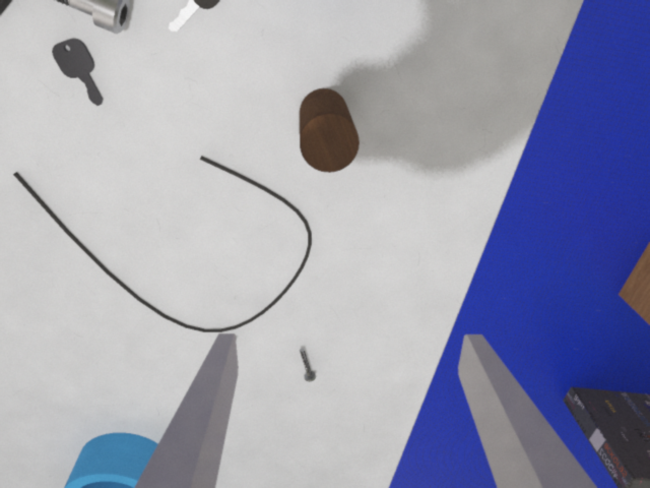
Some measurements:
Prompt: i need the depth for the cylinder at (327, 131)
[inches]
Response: 10.7 in.

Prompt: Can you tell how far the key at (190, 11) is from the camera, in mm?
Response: 300 mm.

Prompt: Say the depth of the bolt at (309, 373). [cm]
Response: 45.6 cm.

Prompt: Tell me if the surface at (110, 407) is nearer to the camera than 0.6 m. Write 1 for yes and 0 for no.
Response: 1

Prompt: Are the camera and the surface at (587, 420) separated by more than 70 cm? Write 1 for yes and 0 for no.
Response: 1

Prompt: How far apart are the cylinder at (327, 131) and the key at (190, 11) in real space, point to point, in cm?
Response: 12.5 cm.

